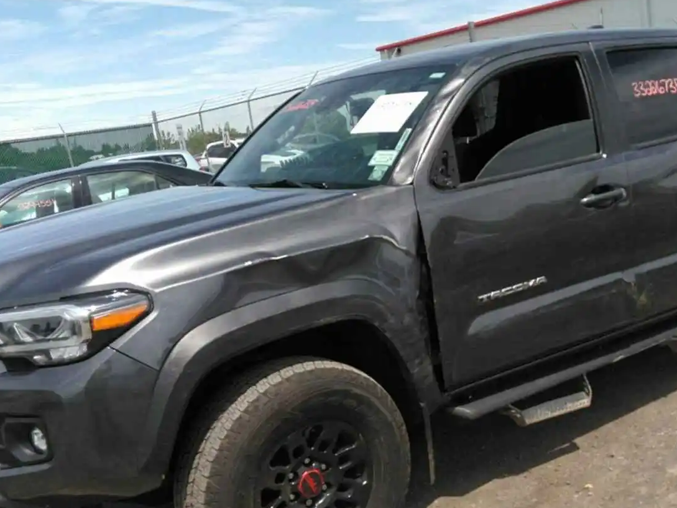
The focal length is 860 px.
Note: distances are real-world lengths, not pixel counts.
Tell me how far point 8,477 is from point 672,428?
2.93m

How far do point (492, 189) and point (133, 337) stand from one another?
154 centimetres

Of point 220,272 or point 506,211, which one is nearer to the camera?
point 220,272

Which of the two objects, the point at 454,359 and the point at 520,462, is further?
the point at 520,462

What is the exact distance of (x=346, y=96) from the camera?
410 cm

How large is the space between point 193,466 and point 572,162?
6.71 feet

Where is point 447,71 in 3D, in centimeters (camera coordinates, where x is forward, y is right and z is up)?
(366, 47, 78)

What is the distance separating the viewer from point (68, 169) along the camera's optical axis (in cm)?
804

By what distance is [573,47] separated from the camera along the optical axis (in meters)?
3.92

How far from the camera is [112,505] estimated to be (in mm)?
3409

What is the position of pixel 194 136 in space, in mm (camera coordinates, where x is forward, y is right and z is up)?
(20708, -3321, 2737)

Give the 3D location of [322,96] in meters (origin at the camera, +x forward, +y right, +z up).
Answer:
(4.34, -0.07, 0.78)

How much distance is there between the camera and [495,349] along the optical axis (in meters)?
3.43

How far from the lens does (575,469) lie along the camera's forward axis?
3786 millimetres

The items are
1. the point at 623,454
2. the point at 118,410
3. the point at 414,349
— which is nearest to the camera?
the point at 118,410

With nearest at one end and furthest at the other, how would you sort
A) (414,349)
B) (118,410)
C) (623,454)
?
(118,410) < (414,349) < (623,454)

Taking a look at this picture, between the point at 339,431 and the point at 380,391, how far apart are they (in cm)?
21

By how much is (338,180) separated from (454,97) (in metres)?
0.58

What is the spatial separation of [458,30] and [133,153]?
20.4 m

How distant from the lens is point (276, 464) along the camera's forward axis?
300cm

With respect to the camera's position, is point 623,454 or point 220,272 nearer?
point 220,272

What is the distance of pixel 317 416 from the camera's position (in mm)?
2984

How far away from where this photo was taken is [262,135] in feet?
14.9
